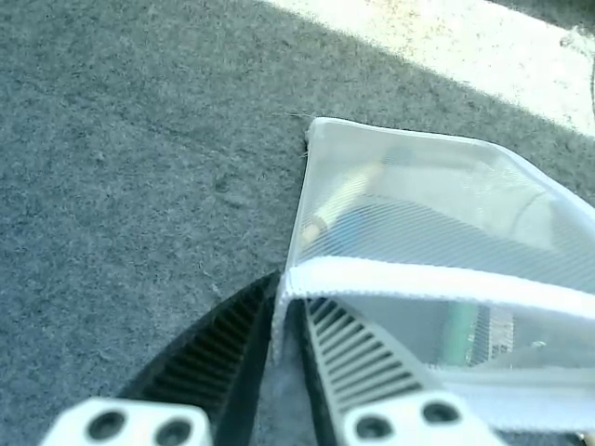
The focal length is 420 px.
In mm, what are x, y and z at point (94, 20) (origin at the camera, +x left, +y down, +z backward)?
(142, -141, -294)

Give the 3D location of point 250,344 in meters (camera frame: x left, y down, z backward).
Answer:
(0.012, 0.031, -0.106)

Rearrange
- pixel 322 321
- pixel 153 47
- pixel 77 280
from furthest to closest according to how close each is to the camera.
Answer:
1. pixel 153 47
2. pixel 77 280
3. pixel 322 321

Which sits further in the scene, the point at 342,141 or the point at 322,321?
the point at 342,141

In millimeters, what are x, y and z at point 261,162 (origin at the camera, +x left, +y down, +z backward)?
(25, -41, -286)

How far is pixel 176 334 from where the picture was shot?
269 millimetres

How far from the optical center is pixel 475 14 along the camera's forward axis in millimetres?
307

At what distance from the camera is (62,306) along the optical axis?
26.8 centimetres

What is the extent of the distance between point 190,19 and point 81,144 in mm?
115

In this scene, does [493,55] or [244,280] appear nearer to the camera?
[244,280]

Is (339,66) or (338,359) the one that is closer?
(338,359)

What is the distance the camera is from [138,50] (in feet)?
0.959

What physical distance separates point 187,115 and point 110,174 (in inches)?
2.54

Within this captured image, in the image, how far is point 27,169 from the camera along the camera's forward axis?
0.278 metres

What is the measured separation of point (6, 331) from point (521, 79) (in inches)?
15.18

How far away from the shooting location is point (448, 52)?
30.2 centimetres

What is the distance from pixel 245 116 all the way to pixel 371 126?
0.087 metres

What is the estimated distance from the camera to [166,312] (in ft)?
0.887

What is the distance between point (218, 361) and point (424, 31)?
0.289 metres

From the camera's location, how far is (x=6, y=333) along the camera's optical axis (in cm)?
26.4

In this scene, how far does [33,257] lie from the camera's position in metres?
0.271

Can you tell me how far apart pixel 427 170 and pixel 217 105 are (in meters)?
0.148

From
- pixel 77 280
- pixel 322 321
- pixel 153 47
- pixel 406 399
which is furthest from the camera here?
pixel 153 47
